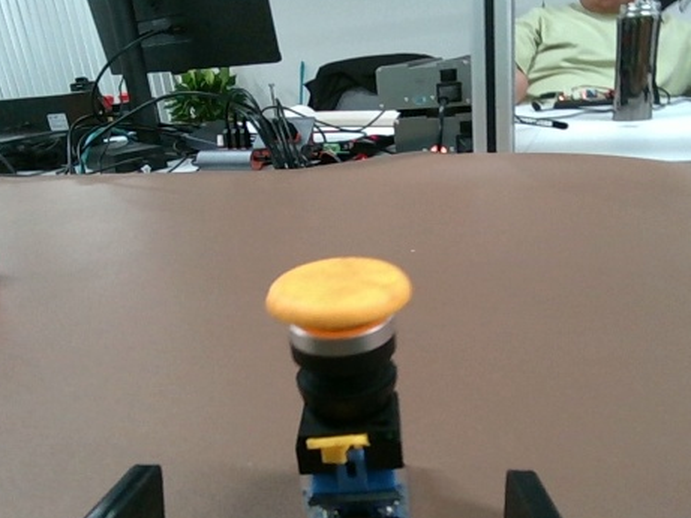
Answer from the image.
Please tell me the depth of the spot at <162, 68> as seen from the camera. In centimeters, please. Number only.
108.0
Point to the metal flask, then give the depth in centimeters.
<637, 60>, 89.0 cm
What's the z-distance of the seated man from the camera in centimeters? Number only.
140.5
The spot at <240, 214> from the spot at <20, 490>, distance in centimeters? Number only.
36.3
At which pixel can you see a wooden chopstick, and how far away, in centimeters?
Not in view.
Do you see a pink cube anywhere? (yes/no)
No.
